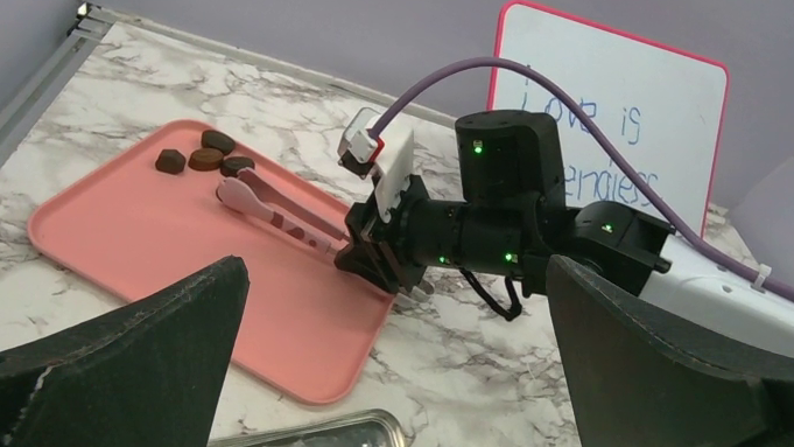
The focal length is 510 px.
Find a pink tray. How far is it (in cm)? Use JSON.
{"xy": [138, 225], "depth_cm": 46.1}
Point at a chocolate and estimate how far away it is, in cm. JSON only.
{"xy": [169, 162], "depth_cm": 50.8}
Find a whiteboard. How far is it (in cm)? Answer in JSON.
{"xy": [650, 91], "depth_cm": 68.1}
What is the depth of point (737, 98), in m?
0.846
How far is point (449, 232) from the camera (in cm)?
39.5
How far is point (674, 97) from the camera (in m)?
0.703
